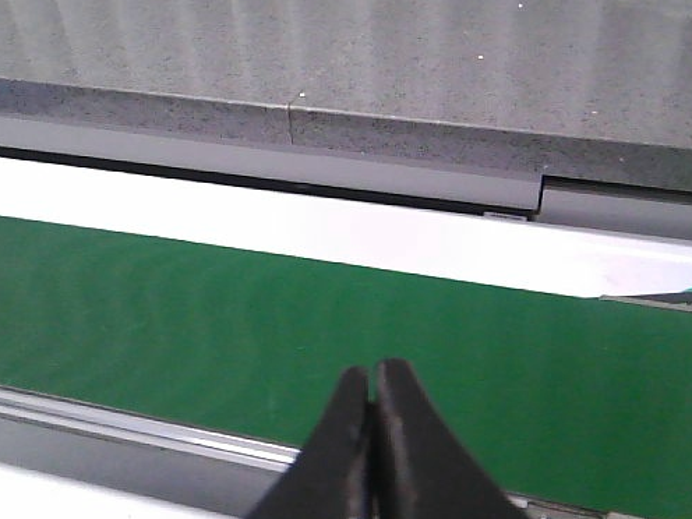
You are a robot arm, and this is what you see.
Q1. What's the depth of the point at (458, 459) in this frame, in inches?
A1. Approximately 3.3in.

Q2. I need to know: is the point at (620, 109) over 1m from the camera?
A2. Nope.

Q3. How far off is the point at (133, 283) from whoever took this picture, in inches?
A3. Approximately 17.7in.

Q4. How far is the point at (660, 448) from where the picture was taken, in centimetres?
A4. Approximately 33.3cm.

